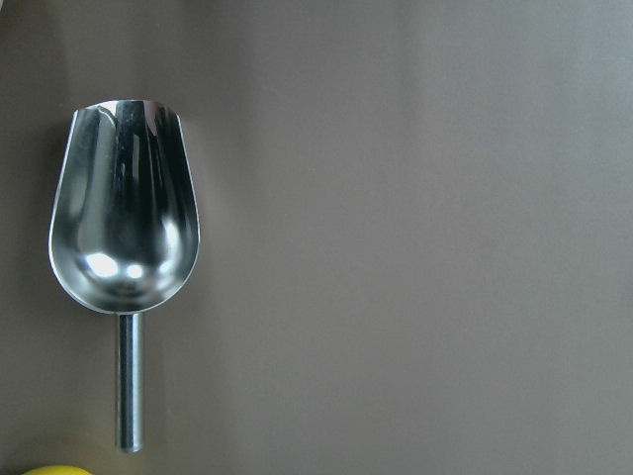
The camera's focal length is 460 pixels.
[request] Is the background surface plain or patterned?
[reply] Plain
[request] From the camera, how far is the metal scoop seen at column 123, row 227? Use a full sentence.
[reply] The z-distance from the camera to the metal scoop seen at column 123, row 227 is 0.321 m.
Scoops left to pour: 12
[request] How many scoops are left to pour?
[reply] 12 scoops
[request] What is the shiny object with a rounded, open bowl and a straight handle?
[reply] A metal scoop
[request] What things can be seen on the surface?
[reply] A metal scoop and part of a yellow object
